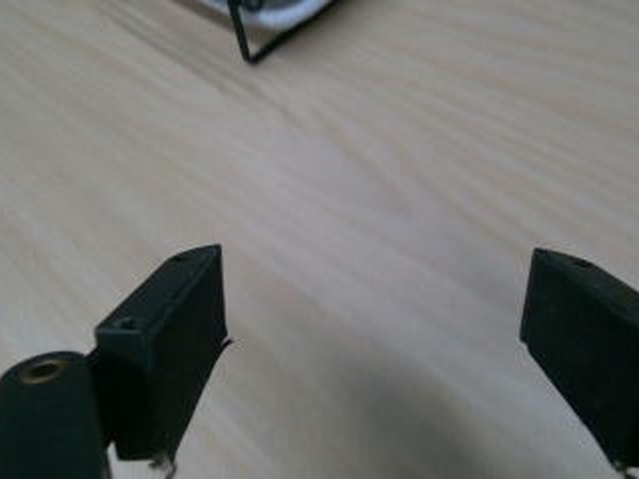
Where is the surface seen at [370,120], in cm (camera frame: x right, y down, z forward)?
(2.3, -5.3, 19.4)

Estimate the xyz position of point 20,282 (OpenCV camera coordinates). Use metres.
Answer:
(-0.115, 0.017, 0.170)

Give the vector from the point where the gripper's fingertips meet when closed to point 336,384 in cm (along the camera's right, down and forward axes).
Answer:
(-0.6, 4.1, 2.9)

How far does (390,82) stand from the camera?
20.4 centimetres

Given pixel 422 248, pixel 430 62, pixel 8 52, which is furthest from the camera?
pixel 8 52

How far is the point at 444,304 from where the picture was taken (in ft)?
0.495

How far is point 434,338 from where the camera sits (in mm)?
145

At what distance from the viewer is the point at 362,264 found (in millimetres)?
161

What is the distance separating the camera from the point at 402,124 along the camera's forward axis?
0.191m

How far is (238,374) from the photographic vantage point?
0.146 m

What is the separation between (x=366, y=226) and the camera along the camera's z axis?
6.63 inches

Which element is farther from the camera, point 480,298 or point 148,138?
point 148,138

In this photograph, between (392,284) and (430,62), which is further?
(430,62)

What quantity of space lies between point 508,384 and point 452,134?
104 millimetres

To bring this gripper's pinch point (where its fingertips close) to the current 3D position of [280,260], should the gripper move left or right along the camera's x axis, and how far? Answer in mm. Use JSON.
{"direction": "left", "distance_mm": 26}

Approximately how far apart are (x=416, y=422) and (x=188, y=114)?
0.163 meters

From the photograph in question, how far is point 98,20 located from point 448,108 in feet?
0.652

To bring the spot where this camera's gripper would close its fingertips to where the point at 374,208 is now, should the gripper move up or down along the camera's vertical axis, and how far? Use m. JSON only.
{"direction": "up", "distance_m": 0.019}

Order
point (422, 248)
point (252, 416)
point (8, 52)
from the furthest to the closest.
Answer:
point (8, 52) → point (422, 248) → point (252, 416)

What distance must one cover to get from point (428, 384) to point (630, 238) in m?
0.095

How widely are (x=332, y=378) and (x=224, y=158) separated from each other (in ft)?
0.343

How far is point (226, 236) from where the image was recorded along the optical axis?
0.171 m

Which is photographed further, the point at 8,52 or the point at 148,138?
the point at 8,52

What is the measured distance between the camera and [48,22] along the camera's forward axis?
0.247 meters

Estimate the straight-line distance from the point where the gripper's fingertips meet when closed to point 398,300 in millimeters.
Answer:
46

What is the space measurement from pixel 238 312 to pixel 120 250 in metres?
0.057

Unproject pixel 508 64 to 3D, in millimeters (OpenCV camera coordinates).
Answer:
(90, -83, 204)
